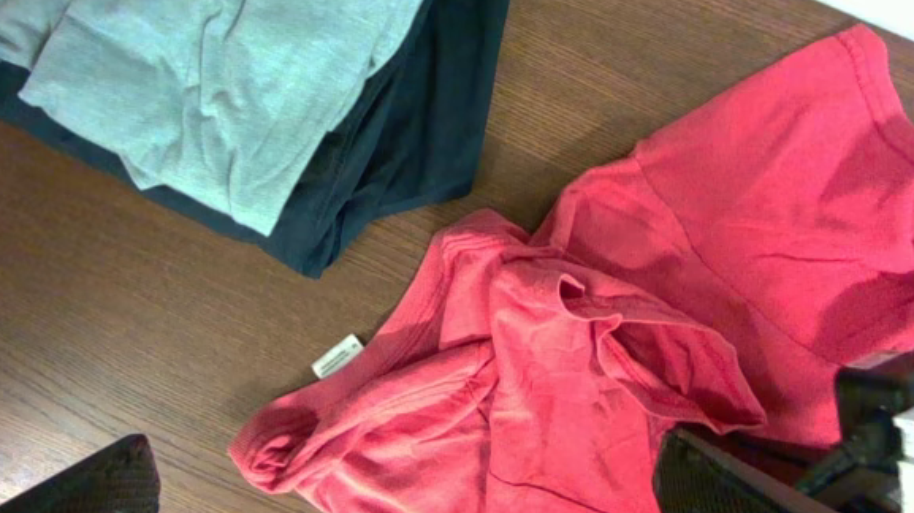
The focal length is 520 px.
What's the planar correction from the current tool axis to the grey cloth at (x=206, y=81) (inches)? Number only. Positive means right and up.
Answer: [-3.7, 2.0]
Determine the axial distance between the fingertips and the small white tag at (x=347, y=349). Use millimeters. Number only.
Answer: 192
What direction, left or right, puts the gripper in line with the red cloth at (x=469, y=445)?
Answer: right
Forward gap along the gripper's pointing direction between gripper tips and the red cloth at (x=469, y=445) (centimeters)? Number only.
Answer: 16.0
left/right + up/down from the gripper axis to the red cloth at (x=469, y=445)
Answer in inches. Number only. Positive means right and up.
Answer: [1.4, -6.0]
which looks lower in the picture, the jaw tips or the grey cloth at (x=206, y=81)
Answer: the jaw tips
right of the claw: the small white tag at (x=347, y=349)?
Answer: no
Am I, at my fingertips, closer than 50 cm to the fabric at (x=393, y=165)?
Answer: yes
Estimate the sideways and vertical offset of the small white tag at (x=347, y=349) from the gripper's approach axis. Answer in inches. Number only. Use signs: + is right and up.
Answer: [-1.5, -4.1]
